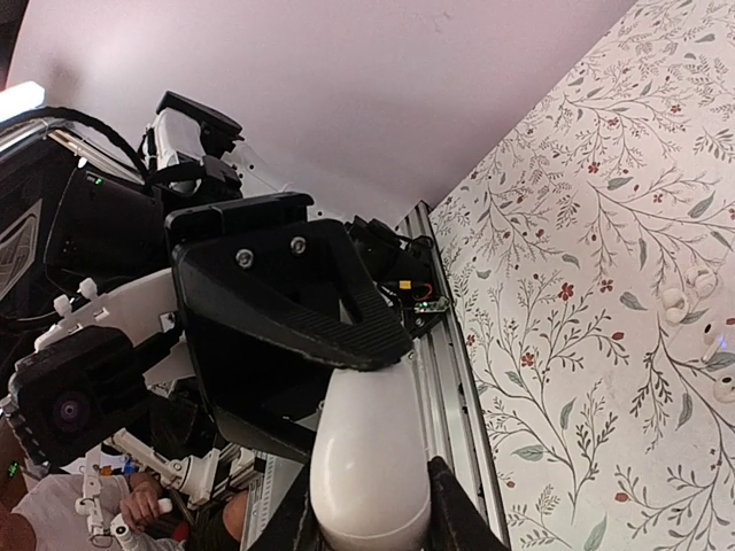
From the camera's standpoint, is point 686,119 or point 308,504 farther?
point 686,119

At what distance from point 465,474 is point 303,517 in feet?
1.053

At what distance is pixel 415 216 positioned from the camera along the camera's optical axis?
2.407 feet

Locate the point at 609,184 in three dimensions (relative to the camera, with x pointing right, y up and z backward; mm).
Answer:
(262, 97, -365)

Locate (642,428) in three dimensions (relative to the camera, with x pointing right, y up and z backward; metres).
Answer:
(0.199, -0.113, -0.221)

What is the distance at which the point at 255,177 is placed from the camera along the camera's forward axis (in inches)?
18.82

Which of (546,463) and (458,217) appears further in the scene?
(458,217)

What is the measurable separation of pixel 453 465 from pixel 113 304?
1.123 ft

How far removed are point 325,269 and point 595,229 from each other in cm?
33.0

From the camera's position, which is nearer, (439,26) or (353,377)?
(353,377)

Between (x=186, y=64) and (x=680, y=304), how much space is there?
0.758 m

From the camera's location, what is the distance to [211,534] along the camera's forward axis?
0.754 metres

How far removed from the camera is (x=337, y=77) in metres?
0.605

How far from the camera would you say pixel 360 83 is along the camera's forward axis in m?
0.612

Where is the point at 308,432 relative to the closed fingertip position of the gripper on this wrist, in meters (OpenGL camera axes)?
(-0.022, -0.003, -0.035)

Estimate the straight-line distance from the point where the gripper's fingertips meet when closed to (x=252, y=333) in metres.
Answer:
0.052

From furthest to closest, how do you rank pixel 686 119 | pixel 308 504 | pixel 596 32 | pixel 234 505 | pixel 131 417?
pixel 234 505
pixel 596 32
pixel 686 119
pixel 131 417
pixel 308 504

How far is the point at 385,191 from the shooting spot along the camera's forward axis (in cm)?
73.3

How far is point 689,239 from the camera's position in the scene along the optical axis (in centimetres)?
25.4

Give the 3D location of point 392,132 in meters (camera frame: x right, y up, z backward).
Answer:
(0.041, 0.250, -0.664)

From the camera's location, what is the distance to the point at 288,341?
10.3 centimetres

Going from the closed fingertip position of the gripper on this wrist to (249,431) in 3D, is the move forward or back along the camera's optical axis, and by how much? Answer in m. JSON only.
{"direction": "forward", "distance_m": 0.038}

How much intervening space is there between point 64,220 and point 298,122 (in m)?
0.553

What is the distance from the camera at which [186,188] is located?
9.73 inches

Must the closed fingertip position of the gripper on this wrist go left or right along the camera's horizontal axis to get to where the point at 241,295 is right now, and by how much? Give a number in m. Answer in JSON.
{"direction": "left", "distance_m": 0.039}

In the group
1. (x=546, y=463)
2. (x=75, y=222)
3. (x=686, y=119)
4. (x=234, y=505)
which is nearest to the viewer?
(x=75, y=222)

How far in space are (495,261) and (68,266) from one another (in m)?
0.442
